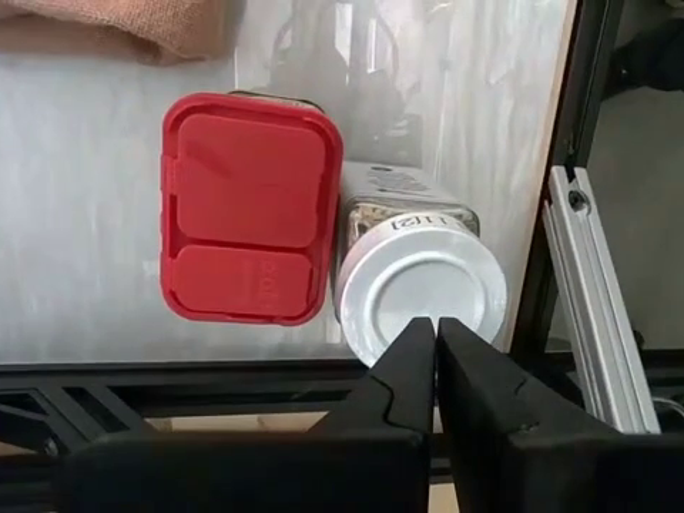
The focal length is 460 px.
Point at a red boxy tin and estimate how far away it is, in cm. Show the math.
Position in the image: (251, 158)
Endpoints: (244, 321), (254, 96)
Size in the image = √((254 - 244)² + (321 - 96)²) = 225 px
Real size ≈ 6.4 cm
Depth = focal length · real size / size in the image = 460 · 6.4 / 225 = 13.1 cm
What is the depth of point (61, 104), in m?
0.178
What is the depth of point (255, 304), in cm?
13.6
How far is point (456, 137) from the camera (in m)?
0.215
